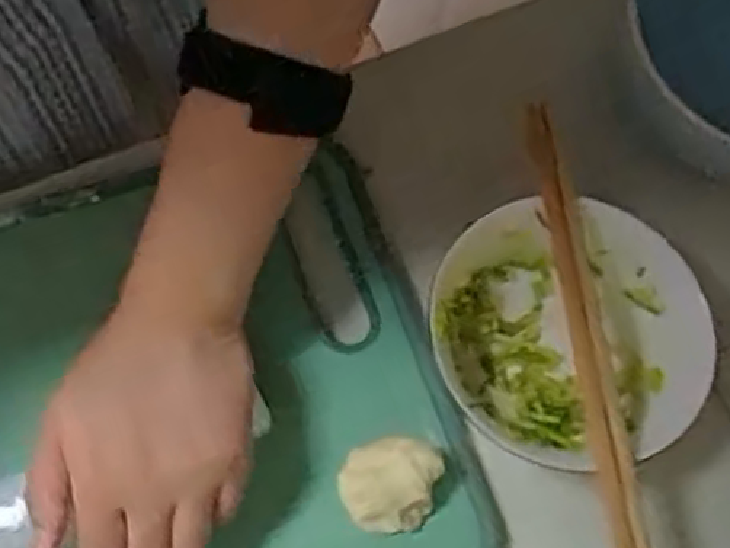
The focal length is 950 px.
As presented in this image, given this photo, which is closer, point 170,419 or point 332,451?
point 170,419

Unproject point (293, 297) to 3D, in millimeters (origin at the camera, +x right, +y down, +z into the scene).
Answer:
(-36, 11, 467)

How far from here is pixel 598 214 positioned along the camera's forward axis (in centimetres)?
46.2

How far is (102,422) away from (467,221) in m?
0.19

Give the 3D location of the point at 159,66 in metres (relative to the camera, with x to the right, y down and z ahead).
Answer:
(-0.118, -0.119, 0.532)

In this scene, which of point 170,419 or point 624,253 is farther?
point 624,253

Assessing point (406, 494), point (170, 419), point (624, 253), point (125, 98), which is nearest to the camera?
point (170, 419)

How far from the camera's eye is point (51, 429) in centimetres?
37.5

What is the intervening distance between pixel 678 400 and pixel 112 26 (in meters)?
0.33

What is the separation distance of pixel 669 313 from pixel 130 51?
307 millimetres

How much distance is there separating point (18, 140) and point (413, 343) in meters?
0.22

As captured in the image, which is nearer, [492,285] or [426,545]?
[426,545]

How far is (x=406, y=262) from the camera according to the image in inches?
18.31

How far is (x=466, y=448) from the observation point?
456mm

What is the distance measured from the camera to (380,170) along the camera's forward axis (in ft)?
1.56

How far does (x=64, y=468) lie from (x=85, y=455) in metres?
0.01

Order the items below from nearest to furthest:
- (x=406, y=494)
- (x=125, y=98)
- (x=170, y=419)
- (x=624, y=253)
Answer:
(x=170, y=419), (x=406, y=494), (x=624, y=253), (x=125, y=98)

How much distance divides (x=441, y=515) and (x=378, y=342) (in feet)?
0.28

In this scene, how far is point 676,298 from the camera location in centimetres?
44.2

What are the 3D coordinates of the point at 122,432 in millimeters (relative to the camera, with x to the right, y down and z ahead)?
(-95, 62, 368)

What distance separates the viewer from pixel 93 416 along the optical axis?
371 mm

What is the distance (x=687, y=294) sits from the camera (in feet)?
1.44

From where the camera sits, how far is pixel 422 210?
465mm
